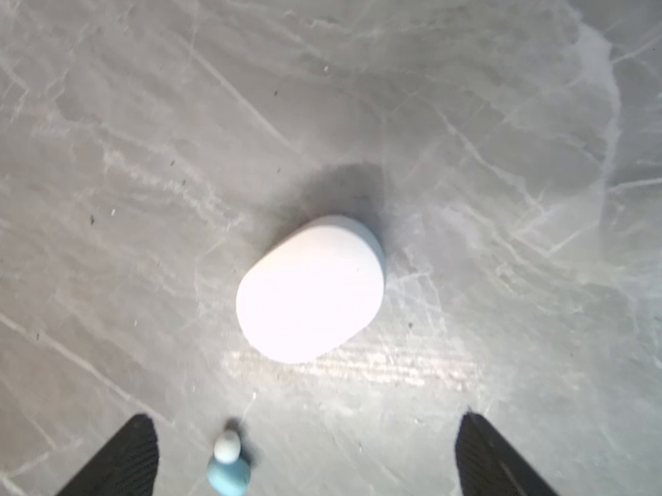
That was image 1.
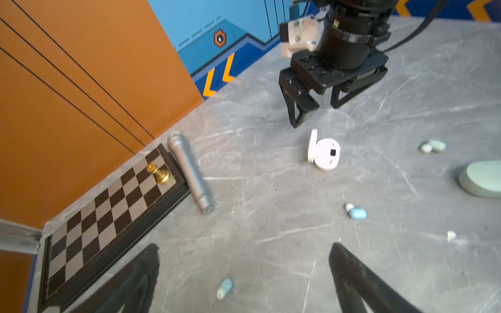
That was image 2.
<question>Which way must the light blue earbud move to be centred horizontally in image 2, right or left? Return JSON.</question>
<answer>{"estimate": "left"}</answer>
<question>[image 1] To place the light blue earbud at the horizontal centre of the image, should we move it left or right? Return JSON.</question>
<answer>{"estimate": "right"}</answer>
